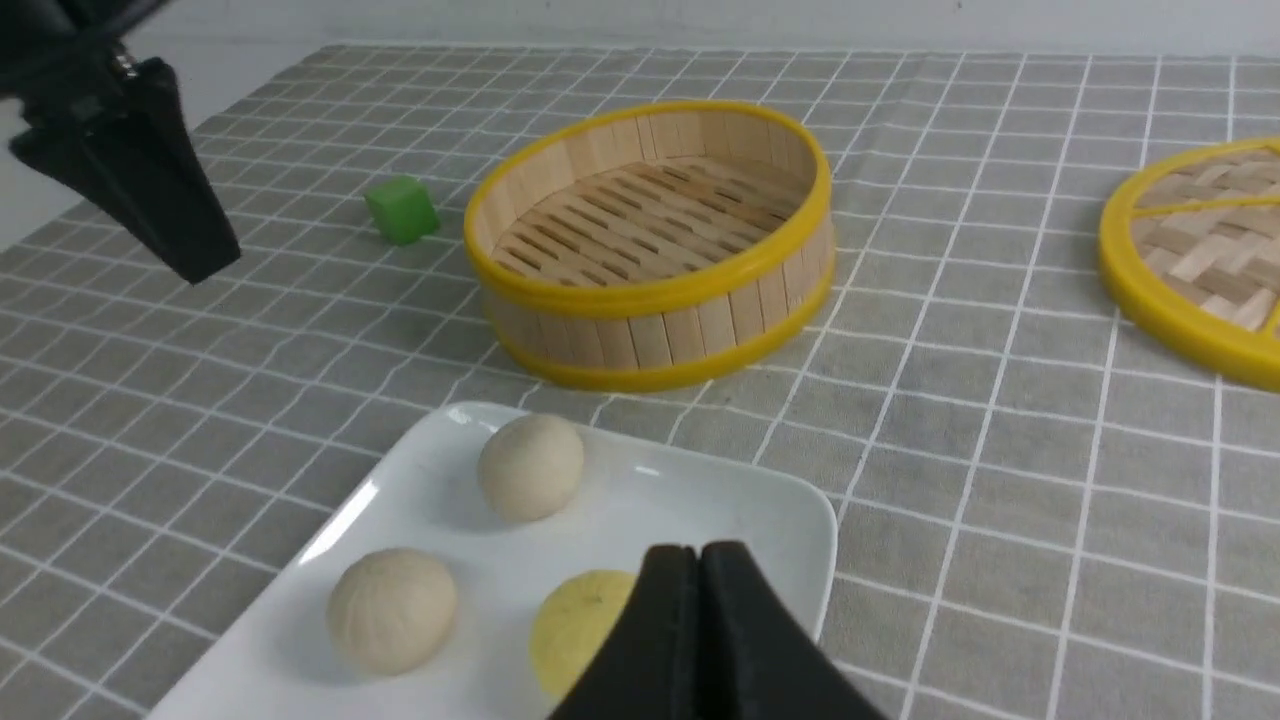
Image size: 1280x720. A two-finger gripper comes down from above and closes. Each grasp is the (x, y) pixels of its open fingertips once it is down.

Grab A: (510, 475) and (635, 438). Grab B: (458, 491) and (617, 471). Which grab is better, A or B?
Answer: B

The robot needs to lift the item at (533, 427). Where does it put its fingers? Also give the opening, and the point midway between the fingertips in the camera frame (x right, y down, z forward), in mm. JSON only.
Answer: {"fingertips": [[466, 511], [607, 448]], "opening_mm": 74, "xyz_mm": [-59, 50, 441]}

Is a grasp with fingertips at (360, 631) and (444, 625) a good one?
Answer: No

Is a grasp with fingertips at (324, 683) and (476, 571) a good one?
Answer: Yes

